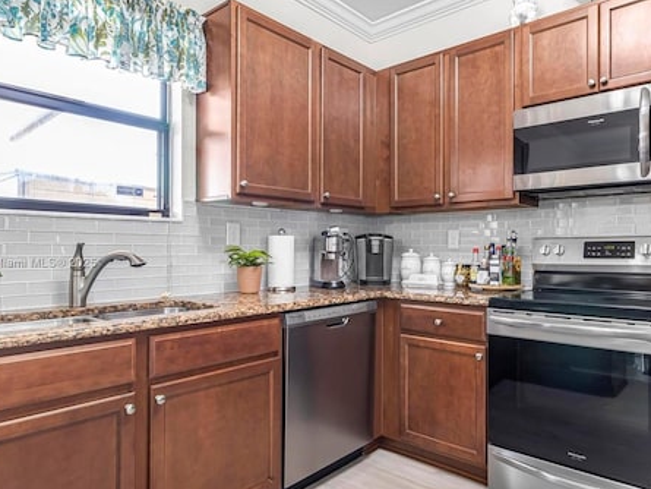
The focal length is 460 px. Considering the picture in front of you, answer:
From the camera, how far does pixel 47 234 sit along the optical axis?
6.56 feet

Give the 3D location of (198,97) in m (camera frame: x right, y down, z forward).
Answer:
(-0.64, -0.75, 2.48)

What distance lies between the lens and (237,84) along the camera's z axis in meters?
2.30

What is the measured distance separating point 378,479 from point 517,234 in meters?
1.58

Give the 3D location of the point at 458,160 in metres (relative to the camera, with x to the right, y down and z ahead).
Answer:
(0.78, -0.49, 2.61)

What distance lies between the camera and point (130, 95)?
2405 millimetres

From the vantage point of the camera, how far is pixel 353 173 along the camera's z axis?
2865 mm

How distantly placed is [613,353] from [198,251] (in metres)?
2.00

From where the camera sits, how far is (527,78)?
7.63 ft

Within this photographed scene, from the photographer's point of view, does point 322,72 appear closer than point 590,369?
No

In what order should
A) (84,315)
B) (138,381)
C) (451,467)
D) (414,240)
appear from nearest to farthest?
1. (138,381)
2. (84,315)
3. (451,467)
4. (414,240)

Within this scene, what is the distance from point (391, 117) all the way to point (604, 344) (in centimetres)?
190

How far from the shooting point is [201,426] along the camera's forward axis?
178 cm

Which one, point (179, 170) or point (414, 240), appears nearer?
point (179, 170)

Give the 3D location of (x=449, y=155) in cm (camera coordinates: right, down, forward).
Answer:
(74, -52, 266)

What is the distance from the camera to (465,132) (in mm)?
2579

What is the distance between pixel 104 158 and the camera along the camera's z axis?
231cm

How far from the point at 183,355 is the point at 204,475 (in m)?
0.49

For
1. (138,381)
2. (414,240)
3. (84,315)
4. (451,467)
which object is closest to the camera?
(138,381)

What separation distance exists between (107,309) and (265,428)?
83 cm

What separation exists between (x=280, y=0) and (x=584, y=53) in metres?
1.80

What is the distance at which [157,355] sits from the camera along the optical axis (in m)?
1.66

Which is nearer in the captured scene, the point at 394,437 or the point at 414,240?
the point at 394,437
